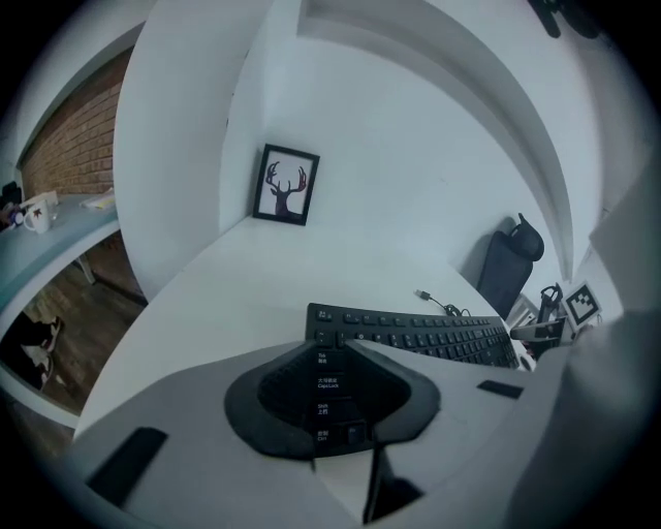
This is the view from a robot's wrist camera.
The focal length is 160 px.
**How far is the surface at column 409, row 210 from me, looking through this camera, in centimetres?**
around 48.4 centimeters

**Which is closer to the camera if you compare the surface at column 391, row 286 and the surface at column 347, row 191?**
the surface at column 391, row 286

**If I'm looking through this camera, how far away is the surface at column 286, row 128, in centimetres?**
around 33.4 centimeters

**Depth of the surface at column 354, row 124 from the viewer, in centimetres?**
around 34.3 centimeters

